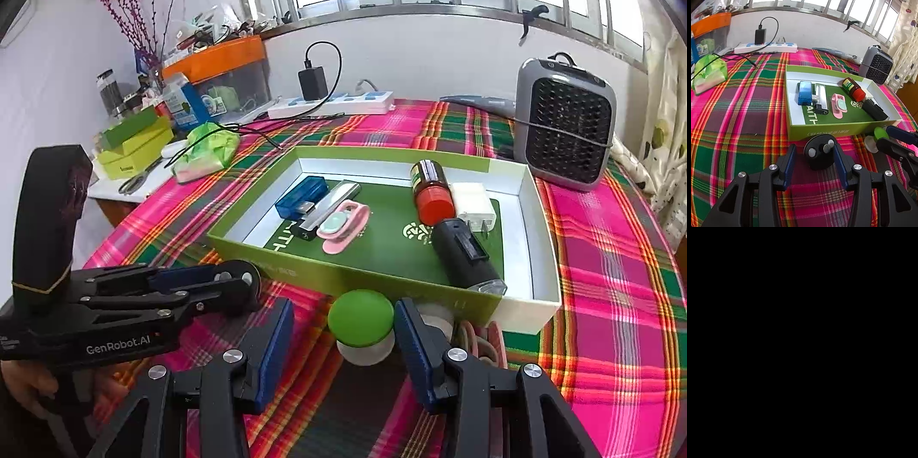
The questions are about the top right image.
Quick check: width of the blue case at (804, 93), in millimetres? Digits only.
22
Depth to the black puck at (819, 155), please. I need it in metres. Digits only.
0.111
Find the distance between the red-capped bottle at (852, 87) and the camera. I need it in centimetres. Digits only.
21.5
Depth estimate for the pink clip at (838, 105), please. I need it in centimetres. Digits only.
16.5
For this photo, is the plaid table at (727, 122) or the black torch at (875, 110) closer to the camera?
plaid table
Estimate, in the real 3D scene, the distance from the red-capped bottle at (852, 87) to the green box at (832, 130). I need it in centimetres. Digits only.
13.2
